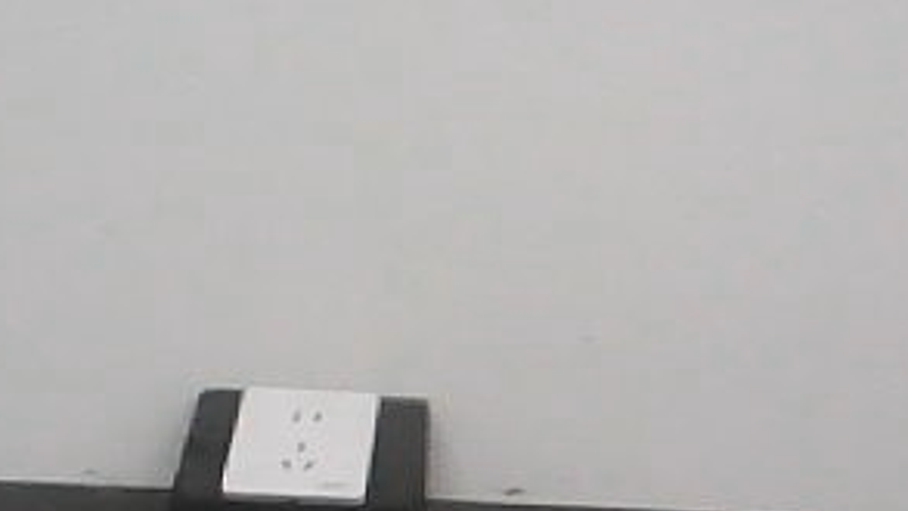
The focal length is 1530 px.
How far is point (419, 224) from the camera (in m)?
0.942
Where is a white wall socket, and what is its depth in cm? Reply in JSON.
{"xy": [299, 447], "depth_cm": 92.6}
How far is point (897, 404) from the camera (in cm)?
96.8
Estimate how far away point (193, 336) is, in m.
0.959
